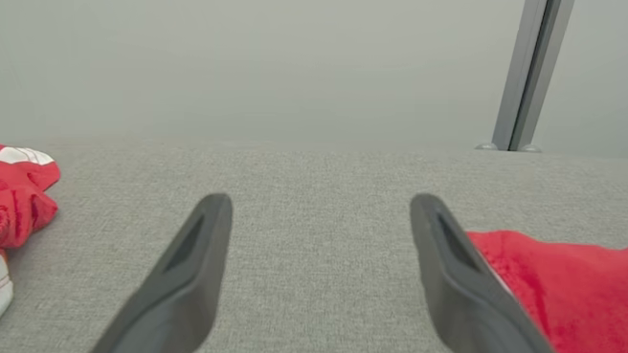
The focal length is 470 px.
Distance, the surface at column 424, row 26 to the surface at column 299, row 187?
395 mm
how far away is the surface at column 335, row 331 from the camera in this shot
235 mm
What's the z-distance of the surface at column 84, row 276 from the camera?
270 mm
